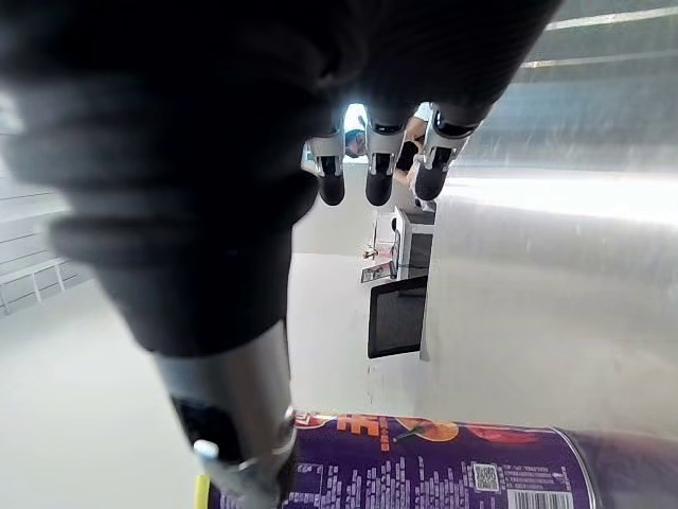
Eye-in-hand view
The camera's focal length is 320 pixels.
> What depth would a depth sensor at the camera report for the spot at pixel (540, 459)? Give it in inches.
6.4
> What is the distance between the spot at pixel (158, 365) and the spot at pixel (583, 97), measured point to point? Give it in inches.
11.6
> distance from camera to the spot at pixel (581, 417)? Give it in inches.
7.8
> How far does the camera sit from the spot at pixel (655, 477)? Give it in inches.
5.6
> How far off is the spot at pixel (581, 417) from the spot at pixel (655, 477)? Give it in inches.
2.2
